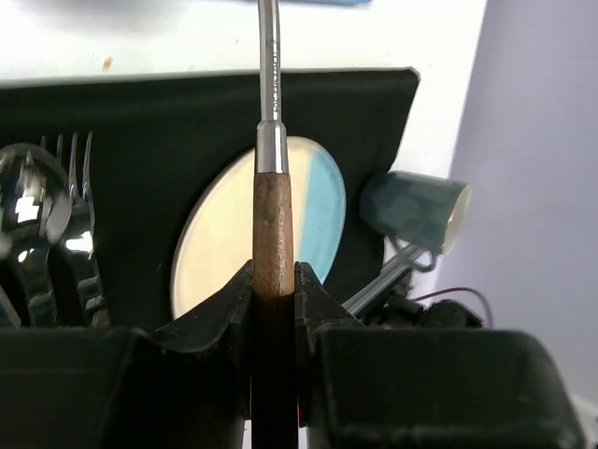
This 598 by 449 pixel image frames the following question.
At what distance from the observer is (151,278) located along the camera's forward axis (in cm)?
24.5

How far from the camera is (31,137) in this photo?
0.16 meters

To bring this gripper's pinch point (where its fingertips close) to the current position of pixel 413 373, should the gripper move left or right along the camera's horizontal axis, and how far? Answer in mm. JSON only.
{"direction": "right", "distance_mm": 16}

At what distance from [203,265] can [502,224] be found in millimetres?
699

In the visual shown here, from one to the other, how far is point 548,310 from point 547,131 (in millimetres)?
363

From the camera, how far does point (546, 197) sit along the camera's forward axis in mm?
688

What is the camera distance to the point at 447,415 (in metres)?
0.03

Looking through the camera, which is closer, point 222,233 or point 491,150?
point 222,233

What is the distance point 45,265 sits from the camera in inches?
7.32

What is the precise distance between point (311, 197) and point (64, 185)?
8.51 inches

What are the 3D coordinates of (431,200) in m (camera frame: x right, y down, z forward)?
(0.148, -0.029, 0.389)

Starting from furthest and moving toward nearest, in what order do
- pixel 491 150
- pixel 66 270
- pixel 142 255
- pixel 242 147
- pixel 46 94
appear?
1. pixel 491 150
2. pixel 242 147
3. pixel 142 255
4. pixel 66 270
5. pixel 46 94

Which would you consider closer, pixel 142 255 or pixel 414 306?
pixel 142 255

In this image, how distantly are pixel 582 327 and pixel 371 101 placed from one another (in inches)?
27.15

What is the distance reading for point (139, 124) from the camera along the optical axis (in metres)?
0.20

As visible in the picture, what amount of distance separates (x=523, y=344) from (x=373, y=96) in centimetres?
36.3

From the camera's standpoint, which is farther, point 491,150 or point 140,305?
point 491,150

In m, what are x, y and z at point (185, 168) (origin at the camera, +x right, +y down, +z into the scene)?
(-0.069, -0.038, 0.237)

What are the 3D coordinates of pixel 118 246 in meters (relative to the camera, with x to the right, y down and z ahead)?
(-0.104, 0.011, 0.219)

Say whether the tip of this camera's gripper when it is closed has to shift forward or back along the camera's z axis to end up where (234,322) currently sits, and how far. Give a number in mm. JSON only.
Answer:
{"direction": "back", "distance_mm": 65}

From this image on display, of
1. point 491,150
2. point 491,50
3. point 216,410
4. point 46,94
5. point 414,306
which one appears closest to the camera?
point 216,410

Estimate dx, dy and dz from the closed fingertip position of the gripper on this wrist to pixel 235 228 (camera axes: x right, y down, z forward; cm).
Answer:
(-3.8, -1.6, 13.6)

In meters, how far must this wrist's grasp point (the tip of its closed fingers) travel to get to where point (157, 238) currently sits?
0.12

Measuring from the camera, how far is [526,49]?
2.065ft

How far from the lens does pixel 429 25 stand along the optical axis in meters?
0.45

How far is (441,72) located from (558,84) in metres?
0.26

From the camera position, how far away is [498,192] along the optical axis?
0.74 m
